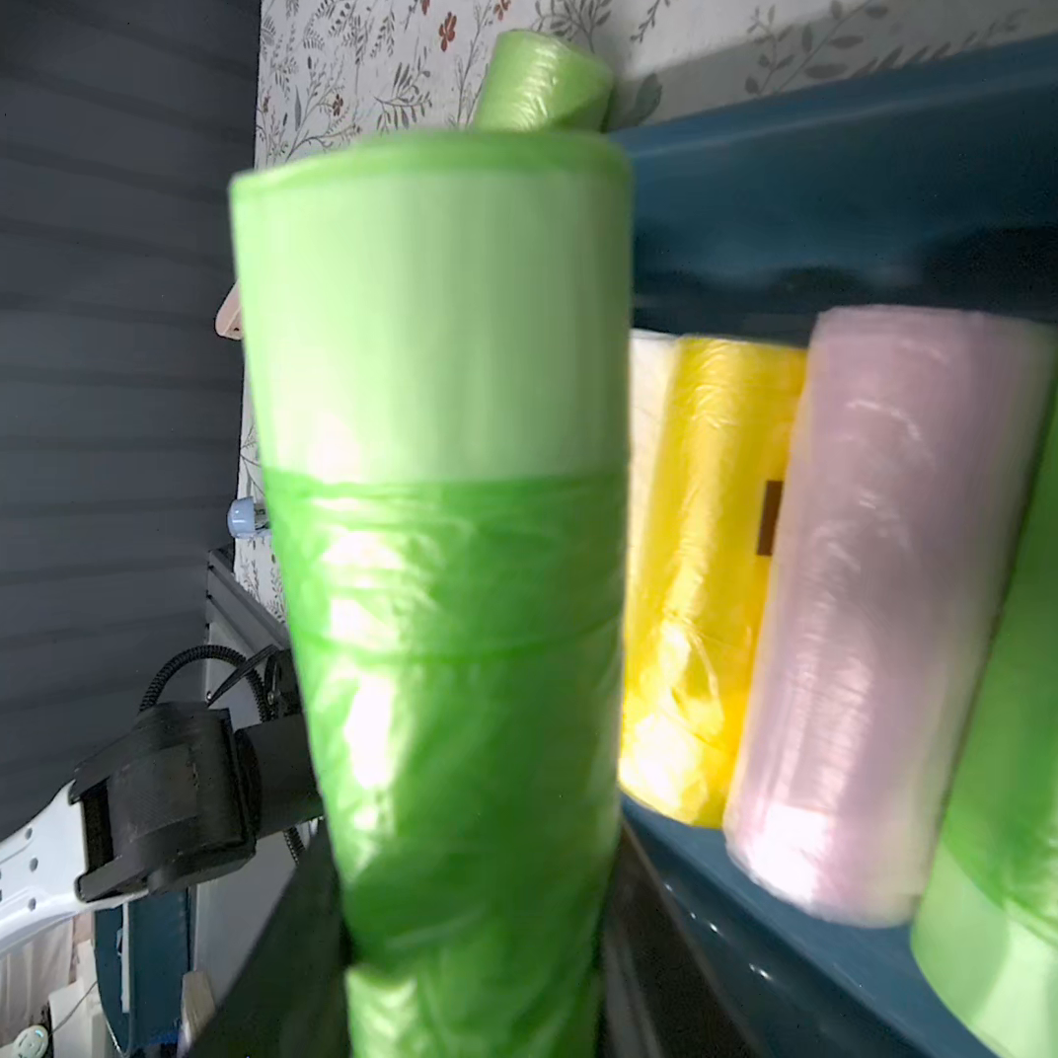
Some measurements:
real length of the pale pink roll @ (930, 385) - 127 mm
nearest to cam (the light green roll @ (548, 85)|the yellow roll @ (732, 381)) - The yellow roll
real distance the pale pink roll @ (930, 385) to the light green roll @ (548, 85) - 166 mm
